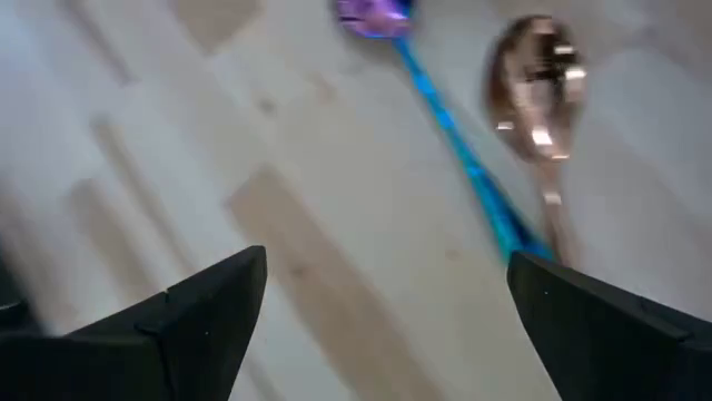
Input: the depth at the purple-and-blue spoon at (467, 167), in millimeters?
Output: 177
Input: the depth at the spot at pixel (590, 21), in millimeters?
Output: 169
Input: the depth at the copper spoon at (539, 82), in millimeters?
Output: 152
